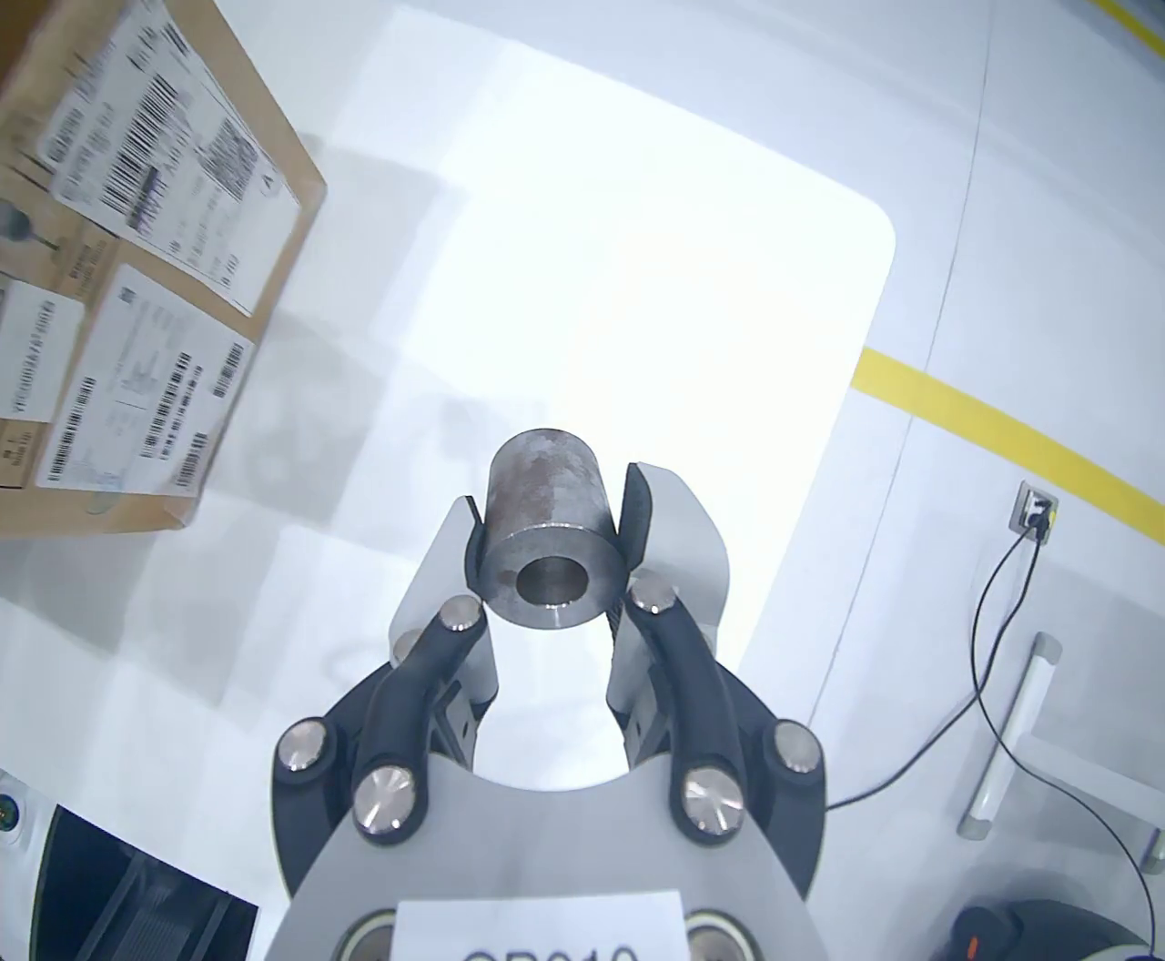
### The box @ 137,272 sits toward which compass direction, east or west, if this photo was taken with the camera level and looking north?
West.

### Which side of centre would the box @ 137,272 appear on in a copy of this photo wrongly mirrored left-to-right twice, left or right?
Left.

